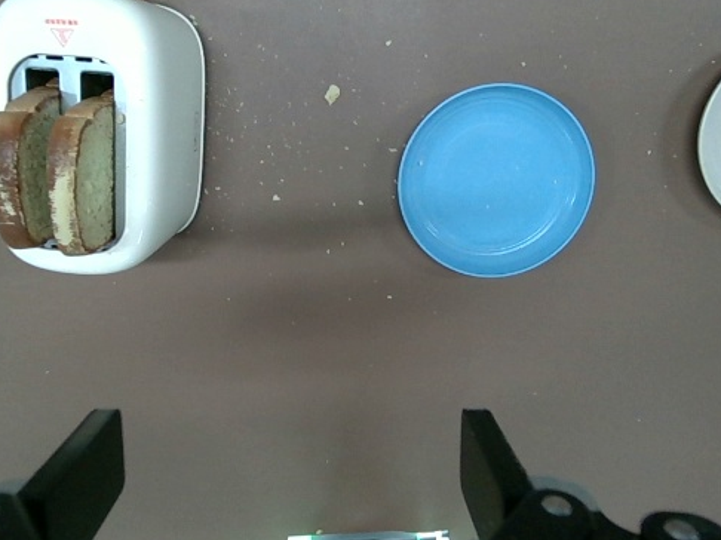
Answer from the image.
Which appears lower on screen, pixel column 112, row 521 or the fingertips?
pixel column 112, row 521

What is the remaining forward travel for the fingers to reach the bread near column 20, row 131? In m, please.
about 0.213 metres

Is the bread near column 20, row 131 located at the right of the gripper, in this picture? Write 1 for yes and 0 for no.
0

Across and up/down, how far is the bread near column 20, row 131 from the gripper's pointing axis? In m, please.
left: 0.190 metres and up: 0.091 metres

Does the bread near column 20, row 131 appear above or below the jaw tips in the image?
above

